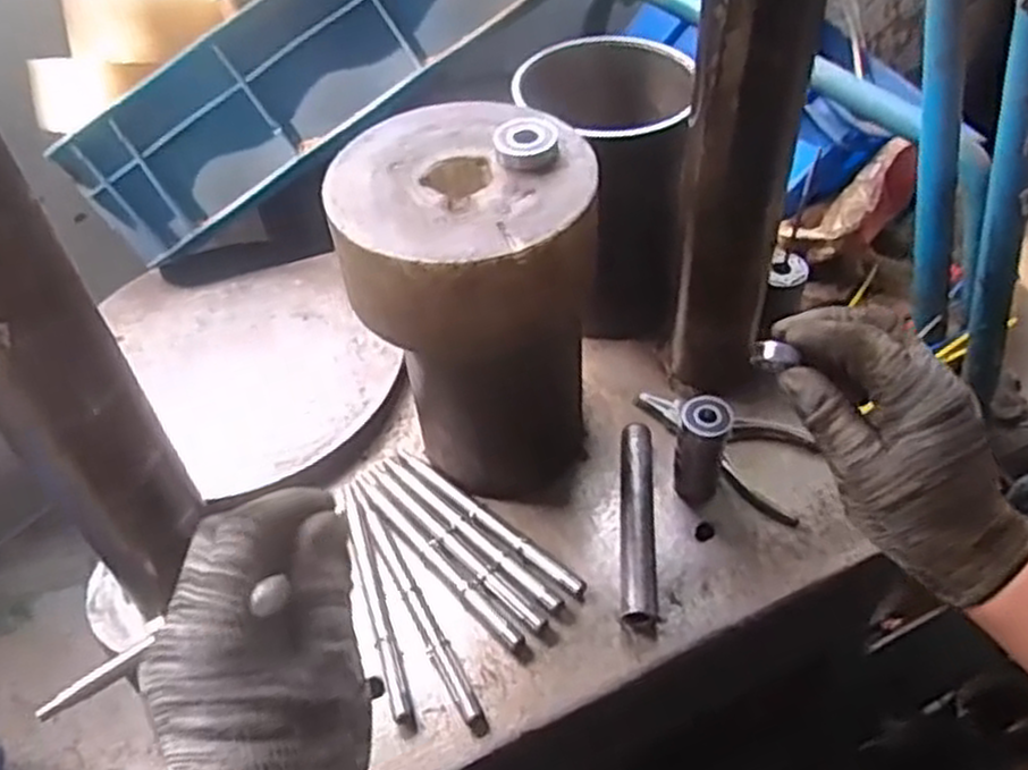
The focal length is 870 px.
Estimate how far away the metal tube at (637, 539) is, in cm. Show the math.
Opposite edges: (635, 423), (640, 628)
Real size ~ 13.2 cm
Apparent size = sqrt((640 - 635)**2 + (628 - 423)**2) = 205 px
Distance = focal length * real size / apparent size = 870 * 13.2 / 205 = 56.0 cm
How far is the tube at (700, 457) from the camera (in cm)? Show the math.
Opposite edges: (711, 395), (690, 507)
Real size ~ 7.3 cm
Apparent size = sqrt((711 - 690)**2 + (507 - 395)**2) = 114 px
Distance = focal length * real size / apparent size = 870 * 7.3 / 114 = 55.7 cm
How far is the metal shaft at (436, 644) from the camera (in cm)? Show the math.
Opposite edges: (356, 476), (481, 736)
Real size ~ 17.7 cm
Apparent size = sqrt((481 - 356)**2 + (736 - 476)**2) = 288 px
Distance = focal length * real size / apparent size = 870 * 17.7 / 288 = 53.5 cm
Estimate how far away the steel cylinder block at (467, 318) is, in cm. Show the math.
Opposite edges: (472, 101), (472, 494)
Real size ~ 24.4 cm
Apparent size = 494 - 101 = 393 px
Distance = focal length * real size / apparent size = 870 * 24.4 / 393 = 54.0 cm
